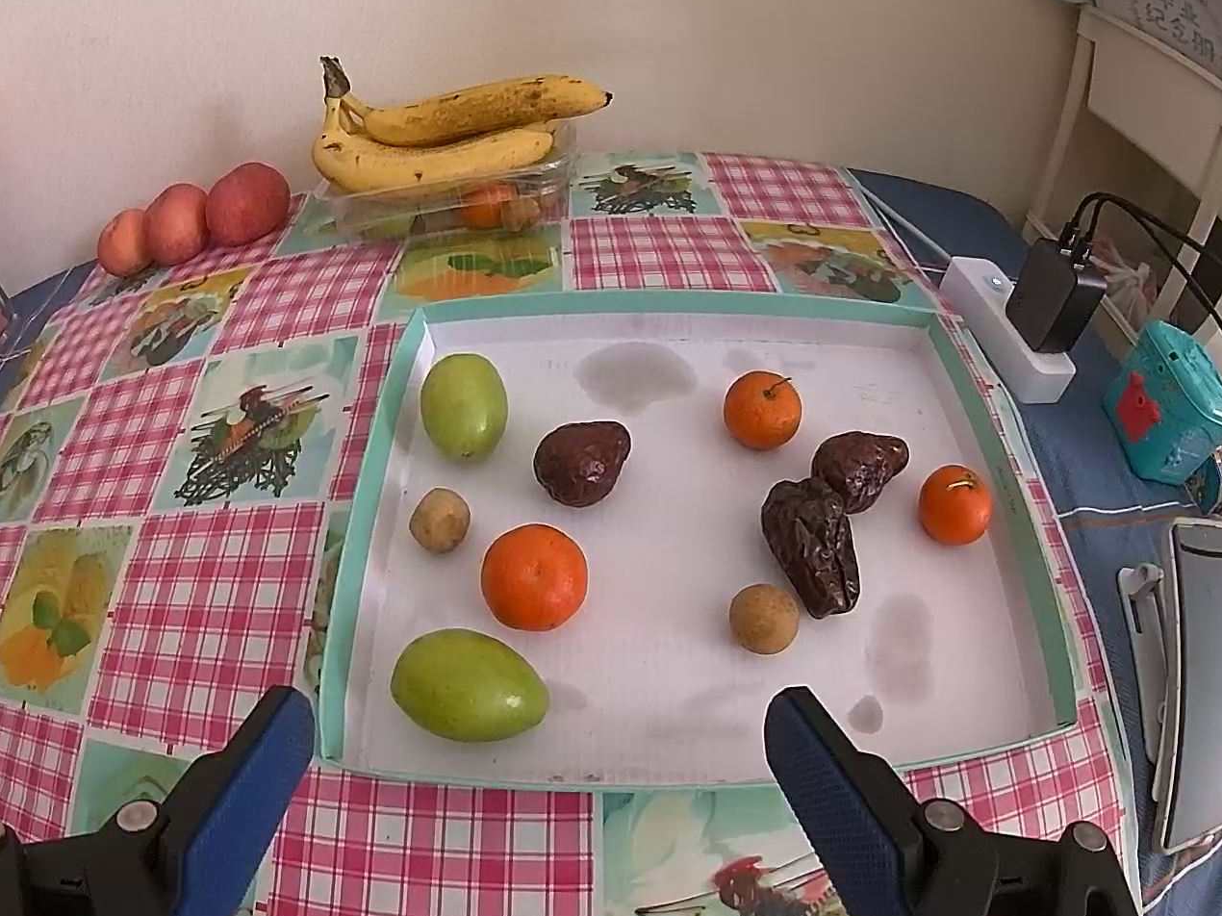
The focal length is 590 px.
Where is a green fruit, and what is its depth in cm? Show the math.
Location: (460, 682)
Edge pixels: (395, 663), (546, 713)
Size in the image = sqrt((546 - 395)**2 + (713 - 663)**2) = 159 px
Physical size ~ 5.4 cm
Depth = focal length * physical size / size in the image = 590 * 5.4 / 159 = 20.0 cm
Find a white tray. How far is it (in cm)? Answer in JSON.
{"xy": [952, 643], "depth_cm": 20.2}
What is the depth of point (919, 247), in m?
0.354
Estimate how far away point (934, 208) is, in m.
0.393
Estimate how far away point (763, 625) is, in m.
0.198
